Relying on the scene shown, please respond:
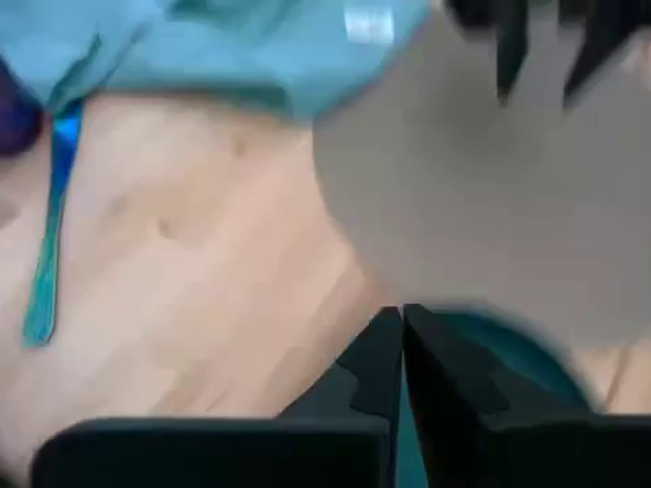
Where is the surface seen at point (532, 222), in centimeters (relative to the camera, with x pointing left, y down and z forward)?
(-18.9, -1.9, 38.7)

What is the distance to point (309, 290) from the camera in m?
0.347

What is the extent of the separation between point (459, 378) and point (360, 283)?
0.288 metres

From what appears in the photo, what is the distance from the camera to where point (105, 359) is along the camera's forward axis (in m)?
0.316

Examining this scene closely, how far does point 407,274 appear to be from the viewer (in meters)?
0.358

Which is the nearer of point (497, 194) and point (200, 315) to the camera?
point (200, 315)

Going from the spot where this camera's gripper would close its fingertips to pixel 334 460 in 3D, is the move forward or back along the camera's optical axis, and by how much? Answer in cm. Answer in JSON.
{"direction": "back", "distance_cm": 7.3}

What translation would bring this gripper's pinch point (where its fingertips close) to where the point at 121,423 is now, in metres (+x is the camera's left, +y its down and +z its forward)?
(0.035, -0.006, -0.073)

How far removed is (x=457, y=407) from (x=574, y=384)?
1.050ft

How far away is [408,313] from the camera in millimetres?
97

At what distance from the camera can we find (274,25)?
1.552 ft

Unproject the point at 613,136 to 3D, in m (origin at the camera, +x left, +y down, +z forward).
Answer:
(-0.307, -0.115, 0.441)

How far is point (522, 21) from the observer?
337mm

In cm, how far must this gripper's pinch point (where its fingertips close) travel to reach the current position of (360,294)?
24.1

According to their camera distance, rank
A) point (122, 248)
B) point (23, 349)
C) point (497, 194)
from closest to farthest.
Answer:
point (23, 349)
point (122, 248)
point (497, 194)

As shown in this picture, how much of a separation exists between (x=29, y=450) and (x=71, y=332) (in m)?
0.076

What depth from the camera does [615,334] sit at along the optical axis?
0.343 metres

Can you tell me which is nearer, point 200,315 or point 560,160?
point 200,315

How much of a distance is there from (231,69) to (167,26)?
7.7cm

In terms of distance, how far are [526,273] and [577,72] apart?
0.162 metres

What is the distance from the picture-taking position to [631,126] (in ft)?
1.473

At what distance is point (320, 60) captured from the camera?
457 mm

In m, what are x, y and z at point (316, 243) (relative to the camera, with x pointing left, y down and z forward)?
(0.006, -0.001, 0.366)

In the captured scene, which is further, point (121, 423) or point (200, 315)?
point (200, 315)

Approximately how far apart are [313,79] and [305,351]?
26.1 cm

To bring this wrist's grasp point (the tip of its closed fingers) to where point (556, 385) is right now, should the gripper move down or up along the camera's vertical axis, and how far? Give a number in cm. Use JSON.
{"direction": "down", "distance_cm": 8.8}

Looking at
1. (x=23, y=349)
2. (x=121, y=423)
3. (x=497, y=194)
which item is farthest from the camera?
(x=497, y=194)
